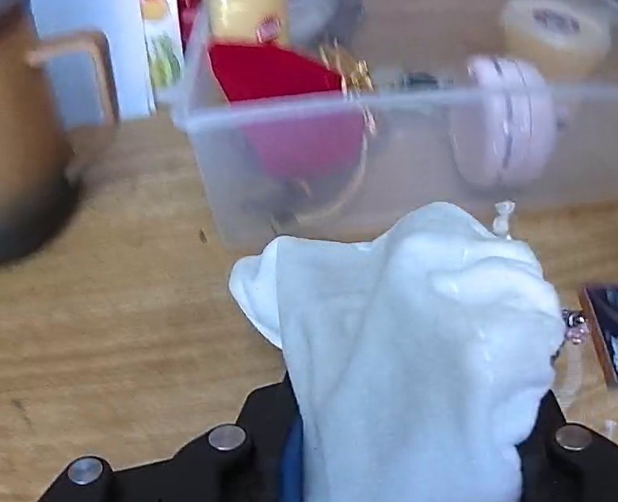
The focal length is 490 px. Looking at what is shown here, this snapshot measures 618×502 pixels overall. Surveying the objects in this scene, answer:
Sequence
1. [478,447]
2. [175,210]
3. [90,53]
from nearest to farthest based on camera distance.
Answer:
1. [478,447]
2. [90,53]
3. [175,210]

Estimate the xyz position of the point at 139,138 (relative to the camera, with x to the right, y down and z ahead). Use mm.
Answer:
(-105, -66, 279)

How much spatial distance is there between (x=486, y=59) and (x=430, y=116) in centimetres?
6.0

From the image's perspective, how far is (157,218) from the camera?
0.233 meters

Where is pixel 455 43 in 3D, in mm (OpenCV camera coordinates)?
(97, -143, 303)

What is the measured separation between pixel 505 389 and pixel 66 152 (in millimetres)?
227

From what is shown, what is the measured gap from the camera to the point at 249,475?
77 millimetres

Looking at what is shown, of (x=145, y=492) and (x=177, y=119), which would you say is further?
(x=177, y=119)

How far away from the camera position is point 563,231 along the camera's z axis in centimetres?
21.4

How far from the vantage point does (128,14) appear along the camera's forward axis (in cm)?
25.3

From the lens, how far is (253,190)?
188mm

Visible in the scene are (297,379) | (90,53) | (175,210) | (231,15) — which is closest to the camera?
(297,379)

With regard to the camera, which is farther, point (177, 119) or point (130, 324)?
point (130, 324)

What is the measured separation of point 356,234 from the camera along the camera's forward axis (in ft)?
0.713

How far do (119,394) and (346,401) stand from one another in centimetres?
12.0

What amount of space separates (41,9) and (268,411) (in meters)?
0.275

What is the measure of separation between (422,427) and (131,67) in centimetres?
27.9

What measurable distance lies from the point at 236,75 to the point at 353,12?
12.4 cm

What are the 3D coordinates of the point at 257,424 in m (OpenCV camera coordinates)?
(-0.011, 0.033, 0.088)

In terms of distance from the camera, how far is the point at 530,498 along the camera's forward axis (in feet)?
0.213

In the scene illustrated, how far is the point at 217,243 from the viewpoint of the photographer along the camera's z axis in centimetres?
22.1

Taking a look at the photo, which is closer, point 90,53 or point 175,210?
point 90,53

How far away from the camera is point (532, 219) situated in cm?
22.0
